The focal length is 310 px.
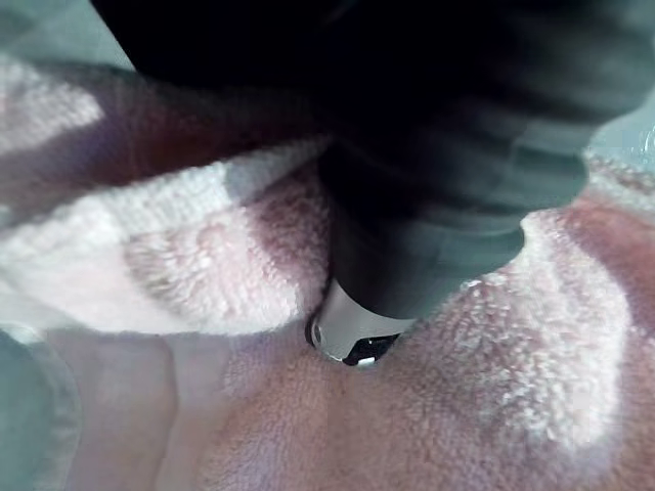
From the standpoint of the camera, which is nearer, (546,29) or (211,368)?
(546,29)

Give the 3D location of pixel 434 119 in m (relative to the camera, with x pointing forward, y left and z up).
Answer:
(0.091, -0.029, 0.039)

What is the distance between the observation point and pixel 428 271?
6.4cm

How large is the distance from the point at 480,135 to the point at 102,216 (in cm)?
10.4

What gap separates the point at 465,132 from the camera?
0.09 metres

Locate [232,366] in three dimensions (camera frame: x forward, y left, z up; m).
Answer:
(0.101, 0.034, -0.037)

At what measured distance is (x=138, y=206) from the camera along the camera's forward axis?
0.270 ft

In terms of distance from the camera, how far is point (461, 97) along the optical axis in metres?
0.08

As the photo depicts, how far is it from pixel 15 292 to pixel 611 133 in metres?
0.20

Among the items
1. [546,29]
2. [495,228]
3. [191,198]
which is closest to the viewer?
[546,29]

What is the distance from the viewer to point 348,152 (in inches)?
2.70

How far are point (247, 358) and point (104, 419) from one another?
0.11 m

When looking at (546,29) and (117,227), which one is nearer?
(546,29)

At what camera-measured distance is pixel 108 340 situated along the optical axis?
0.341 ft

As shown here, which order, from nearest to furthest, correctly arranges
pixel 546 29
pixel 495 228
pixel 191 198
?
1. pixel 546 29
2. pixel 495 228
3. pixel 191 198

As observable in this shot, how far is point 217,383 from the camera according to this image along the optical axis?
106 millimetres

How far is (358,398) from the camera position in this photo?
0.09 m

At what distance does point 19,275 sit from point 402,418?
10.6cm

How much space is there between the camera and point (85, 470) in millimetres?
127

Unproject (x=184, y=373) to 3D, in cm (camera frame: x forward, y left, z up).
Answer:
(9.5, 4.7, -3.7)

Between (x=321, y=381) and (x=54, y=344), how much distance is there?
0.10 metres

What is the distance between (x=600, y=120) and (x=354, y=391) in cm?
8.4
